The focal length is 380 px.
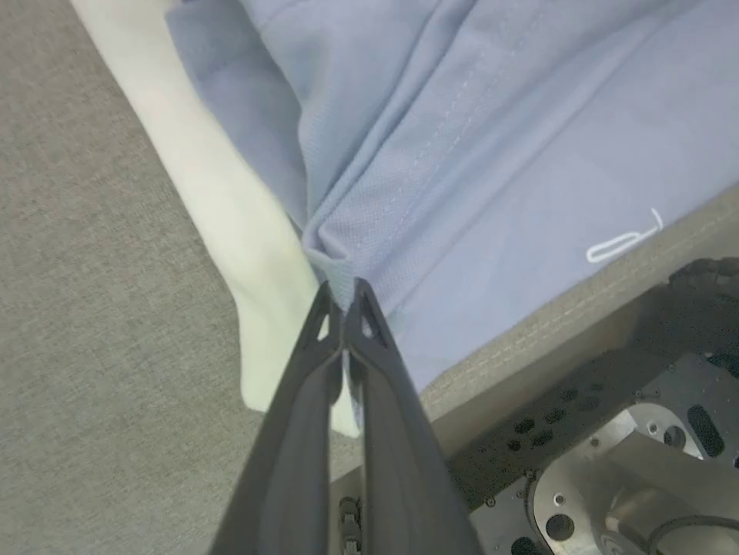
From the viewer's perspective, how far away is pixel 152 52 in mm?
123

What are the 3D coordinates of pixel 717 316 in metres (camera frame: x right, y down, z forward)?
(0.381, 0.043, 0.435)

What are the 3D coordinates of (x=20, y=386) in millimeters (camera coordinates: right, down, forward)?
(-132, 42, 127)

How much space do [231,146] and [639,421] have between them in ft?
1.497

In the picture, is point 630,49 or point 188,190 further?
point 630,49

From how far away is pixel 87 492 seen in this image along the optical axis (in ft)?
0.452

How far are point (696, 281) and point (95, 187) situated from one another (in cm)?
60.4

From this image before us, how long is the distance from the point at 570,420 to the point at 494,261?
357 millimetres

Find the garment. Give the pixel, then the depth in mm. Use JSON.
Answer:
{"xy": [533, 154], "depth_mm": 143}

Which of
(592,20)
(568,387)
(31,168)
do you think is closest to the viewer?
(31,168)

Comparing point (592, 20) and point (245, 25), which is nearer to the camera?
point (245, 25)

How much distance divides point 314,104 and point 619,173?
12.7cm

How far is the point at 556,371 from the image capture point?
492 mm

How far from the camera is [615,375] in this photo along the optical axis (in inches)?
17.68

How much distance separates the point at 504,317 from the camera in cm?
15.7

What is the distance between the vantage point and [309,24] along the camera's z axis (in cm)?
11.1

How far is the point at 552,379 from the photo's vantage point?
49.6 cm

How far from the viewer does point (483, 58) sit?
13.1 centimetres
